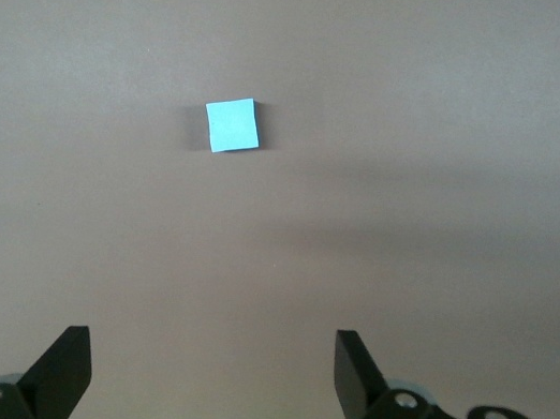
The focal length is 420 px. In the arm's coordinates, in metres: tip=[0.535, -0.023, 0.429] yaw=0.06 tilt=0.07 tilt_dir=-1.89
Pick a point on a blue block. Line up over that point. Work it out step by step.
Blue block: pixel (233, 126)
Spot straight below the gripper: (240, 192)
Error right in the image ≈ -0.005 m
Error up in the image ≈ 0.092 m
Image right, in the arm's axes = (cos(yaw), sin(yaw)) = (cos(0.06), sin(0.06)) = (0.998, 0.060)
Image up, in the arm's axes = (-sin(yaw), cos(yaw)) = (-0.060, 0.998)
Move = error right × image right + error up × image up = -0.005 × (0.998, 0.060) + 0.092 × (-0.060, 0.998) = (-0.011, 0.092) m
Target = tip + move = (0.535, -0.023) + (-0.011, 0.092) = (0.524, 0.069) m
Length of the move = √((-0.011)² + 0.092²) = 0.093 m
Lined up before moving (within 0.02 m)? 0.093 ≥ 0.02, so no
